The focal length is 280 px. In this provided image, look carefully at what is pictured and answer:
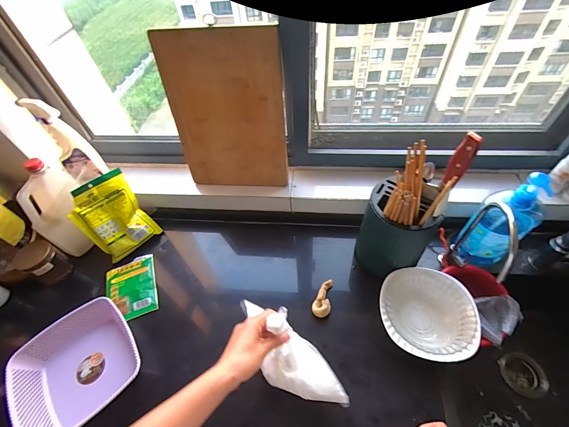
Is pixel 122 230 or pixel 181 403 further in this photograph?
pixel 122 230

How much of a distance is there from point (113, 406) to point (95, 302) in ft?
0.739

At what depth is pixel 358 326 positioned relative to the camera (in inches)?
25.99

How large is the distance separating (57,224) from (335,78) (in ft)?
2.642

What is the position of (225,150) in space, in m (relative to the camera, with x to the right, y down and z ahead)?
(-0.152, -0.161, 0.726)

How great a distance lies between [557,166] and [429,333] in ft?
1.681

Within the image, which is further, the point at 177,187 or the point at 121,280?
the point at 177,187

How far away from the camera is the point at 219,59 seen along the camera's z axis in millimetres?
593

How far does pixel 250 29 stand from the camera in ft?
1.822

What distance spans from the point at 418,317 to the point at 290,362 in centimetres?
32.3

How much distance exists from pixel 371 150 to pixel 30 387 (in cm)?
96.0

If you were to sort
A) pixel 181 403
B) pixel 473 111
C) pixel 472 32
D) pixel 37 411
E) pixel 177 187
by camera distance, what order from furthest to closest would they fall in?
1. pixel 177 187
2. pixel 473 111
3. pixel 472 32
4. pixel 37 411
5. pixel 181 403

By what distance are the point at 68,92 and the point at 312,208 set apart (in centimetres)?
156.5

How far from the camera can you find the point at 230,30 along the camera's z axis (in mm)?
560

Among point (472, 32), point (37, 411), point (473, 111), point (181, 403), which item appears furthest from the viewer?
point (473, 111)

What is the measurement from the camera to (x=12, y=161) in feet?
2.501

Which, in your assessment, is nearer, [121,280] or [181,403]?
[181,403]

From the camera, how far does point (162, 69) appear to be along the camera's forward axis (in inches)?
23.94

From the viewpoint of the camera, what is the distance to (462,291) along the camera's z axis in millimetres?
598

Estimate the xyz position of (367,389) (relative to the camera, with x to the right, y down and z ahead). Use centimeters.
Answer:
(16.2, 34.5, 55.4)

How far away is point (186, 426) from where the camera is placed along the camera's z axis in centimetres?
34.3

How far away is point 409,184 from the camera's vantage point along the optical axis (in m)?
0.489

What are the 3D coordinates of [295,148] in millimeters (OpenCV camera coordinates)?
(31, -177, 771)
